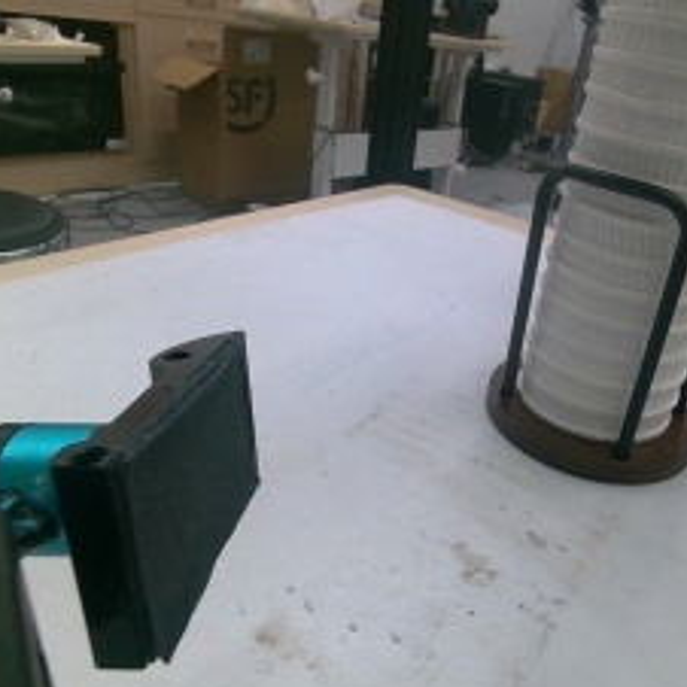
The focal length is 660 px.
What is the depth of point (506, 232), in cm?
62.6
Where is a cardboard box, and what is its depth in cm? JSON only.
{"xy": [247, 101], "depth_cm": 241.5}
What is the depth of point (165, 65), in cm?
247.0
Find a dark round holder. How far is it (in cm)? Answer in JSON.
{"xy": [624, 463], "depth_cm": 29.2}
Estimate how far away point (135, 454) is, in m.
0.066
